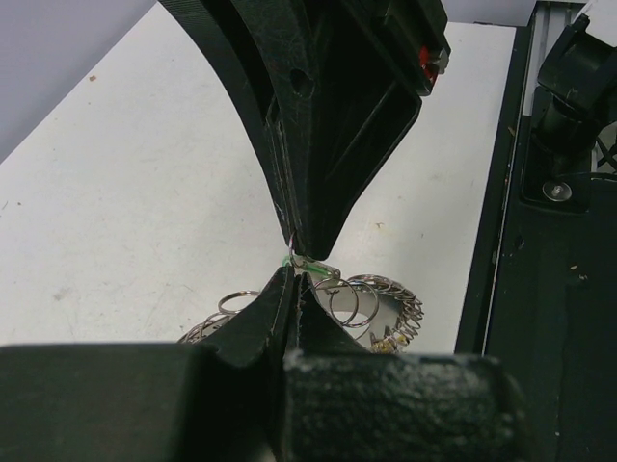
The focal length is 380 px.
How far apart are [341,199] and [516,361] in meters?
0.297

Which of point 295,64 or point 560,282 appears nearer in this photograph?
point 295,64

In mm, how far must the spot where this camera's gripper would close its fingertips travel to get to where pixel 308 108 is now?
64

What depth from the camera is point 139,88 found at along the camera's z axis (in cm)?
64.1

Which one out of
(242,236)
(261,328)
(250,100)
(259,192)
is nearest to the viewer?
(261,328)

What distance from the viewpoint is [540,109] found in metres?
0.495

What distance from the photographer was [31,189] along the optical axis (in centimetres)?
54.9

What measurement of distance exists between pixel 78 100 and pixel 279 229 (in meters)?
0.463

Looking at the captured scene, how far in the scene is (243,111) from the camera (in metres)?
0.147

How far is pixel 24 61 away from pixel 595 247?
32.63 inches

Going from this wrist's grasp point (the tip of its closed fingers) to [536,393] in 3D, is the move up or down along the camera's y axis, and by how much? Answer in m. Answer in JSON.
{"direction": "down", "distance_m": 0.124}

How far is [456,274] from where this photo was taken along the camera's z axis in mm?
401

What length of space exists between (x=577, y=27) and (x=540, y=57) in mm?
234

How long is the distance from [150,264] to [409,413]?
471 mm

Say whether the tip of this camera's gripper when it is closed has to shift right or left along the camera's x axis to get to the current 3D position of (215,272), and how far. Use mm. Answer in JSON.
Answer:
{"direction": "left", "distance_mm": 101}

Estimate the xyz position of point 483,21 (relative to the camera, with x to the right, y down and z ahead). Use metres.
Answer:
(0.304, -0.368, 0.644)

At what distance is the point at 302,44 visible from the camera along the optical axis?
0.349 feet

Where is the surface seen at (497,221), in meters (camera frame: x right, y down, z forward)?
(0.218, -0.015, 0.429)

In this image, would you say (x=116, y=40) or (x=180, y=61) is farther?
(x=116, y=40)

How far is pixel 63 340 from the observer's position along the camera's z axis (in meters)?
0.420

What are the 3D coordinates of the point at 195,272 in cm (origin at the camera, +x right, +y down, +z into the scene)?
(-13.0, 4.4, 44.3)

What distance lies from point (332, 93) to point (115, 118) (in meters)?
0.594

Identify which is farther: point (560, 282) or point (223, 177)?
point (223, 177)

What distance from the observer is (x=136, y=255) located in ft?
1.528

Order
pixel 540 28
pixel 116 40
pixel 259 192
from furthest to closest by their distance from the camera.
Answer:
1. pixel 116 40
2. pixel 540 28
3. pixel 259 192

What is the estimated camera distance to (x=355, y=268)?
420 millimetres

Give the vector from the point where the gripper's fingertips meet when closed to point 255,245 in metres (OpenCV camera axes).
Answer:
(-0.055, -0.005, 0.302)
